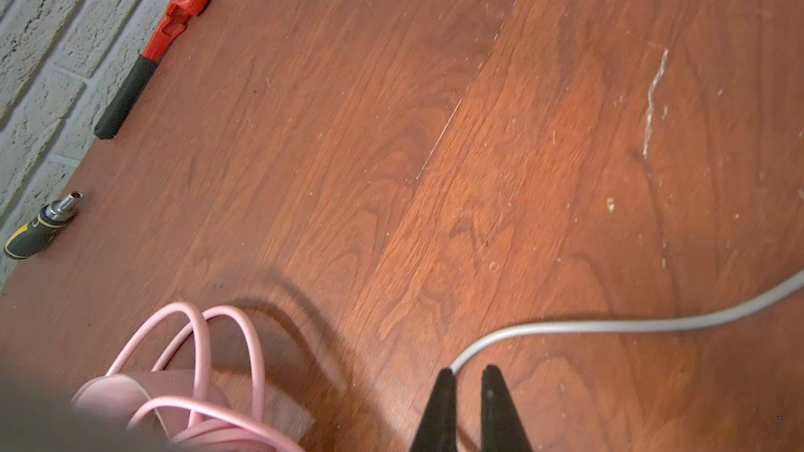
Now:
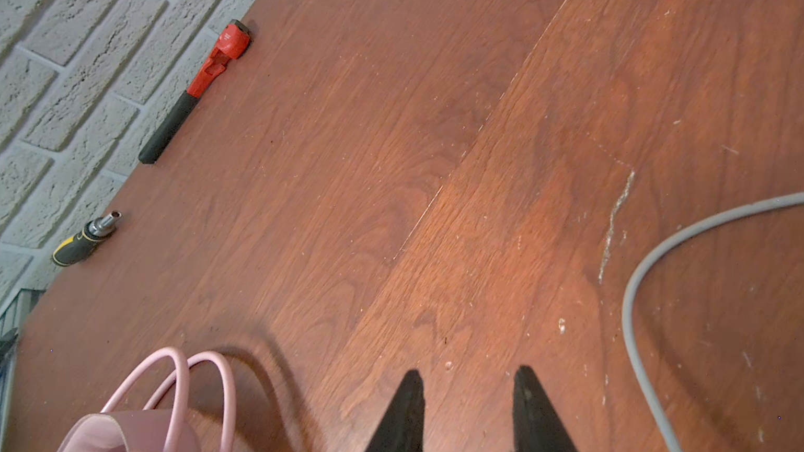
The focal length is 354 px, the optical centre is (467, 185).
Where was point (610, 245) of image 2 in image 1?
[651, 122]
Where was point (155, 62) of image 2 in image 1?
[99, 28]
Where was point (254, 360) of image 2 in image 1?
[271, 306]
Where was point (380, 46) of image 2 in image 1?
out of view
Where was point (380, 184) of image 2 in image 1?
[390, 110]
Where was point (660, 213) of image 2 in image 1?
[699, 84]
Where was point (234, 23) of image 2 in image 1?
out of view
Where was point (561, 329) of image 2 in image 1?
[610, 208]
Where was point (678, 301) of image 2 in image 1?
[728, 159]
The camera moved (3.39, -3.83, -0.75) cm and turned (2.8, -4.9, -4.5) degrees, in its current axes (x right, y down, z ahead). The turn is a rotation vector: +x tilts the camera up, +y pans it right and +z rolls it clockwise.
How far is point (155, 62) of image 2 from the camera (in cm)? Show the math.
In image 1: (99, 28)
Lens distortion: small, but non-square pixels can throw off triangulation
Depth: about 55.6 cm
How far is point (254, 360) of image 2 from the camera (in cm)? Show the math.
In image 1: (271, 306)
Lens distortion: small, but non-square pixels can throw off triangulation
Depth: about 24.8 cm
